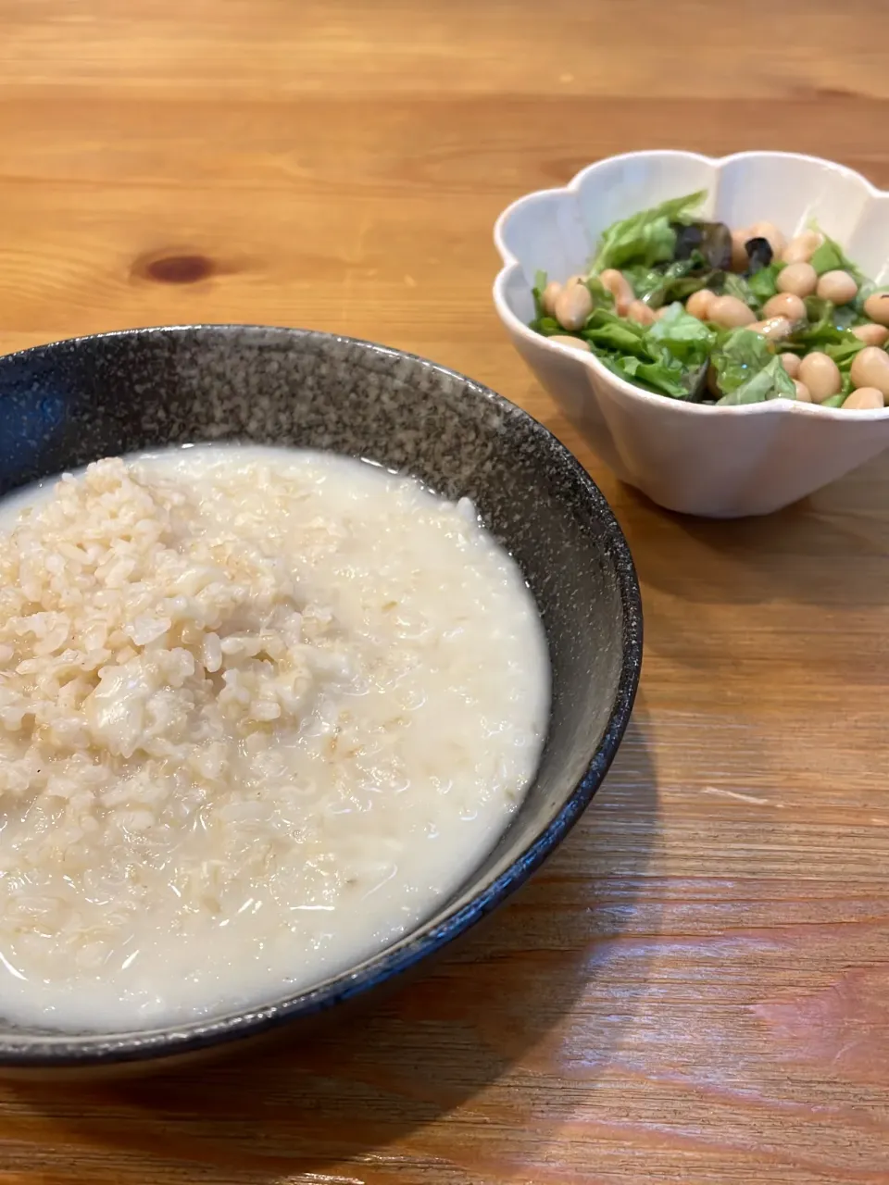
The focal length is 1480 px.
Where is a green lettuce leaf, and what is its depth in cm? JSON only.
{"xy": [644, 235], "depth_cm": 38.9}
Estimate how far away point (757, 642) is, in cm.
34.7
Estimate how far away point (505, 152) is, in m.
0.496
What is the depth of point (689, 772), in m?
0.324
